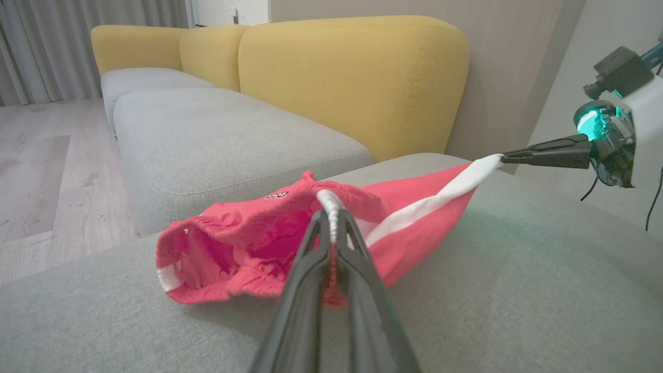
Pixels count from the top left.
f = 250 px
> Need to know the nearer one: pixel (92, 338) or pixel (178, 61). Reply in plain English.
Of pixel (92, 338) and pixel (178, 61), the shallower in depth is pixel (92, 338).
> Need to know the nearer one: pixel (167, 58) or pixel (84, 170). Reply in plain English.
Of pixel (167, 58) and pixel (84, 170), the shallower in depth is pixel (84, 170).
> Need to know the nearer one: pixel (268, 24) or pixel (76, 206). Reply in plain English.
Of pixel (268, 24) and pixel (76, 206), the shallower in depth is pixel (76, 206).
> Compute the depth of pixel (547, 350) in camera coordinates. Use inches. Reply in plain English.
The distance between the lens and pixel (547, 350) is 7.5 inches.
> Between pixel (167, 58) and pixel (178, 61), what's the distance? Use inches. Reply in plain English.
Pixel (167, 58) and pixel (178, 61) are 3.5 inches apart.
